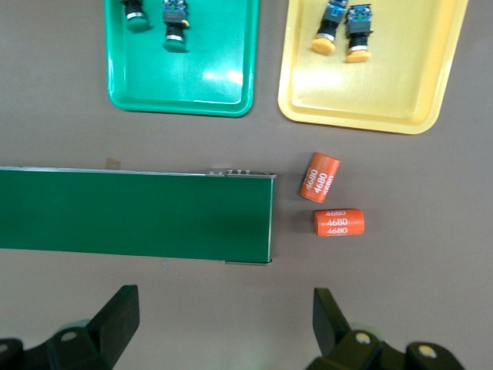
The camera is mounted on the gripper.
the orange cylinder near <320, 173> est. width ... 5cm
length of the orange cylinder near <320, 173> ... 8cm
the green tray near <206, 80> distance from the orange cylinder near <320, 173> ... 26cm
lens-to-yellow tray near <390, 92> distance ... 51cm
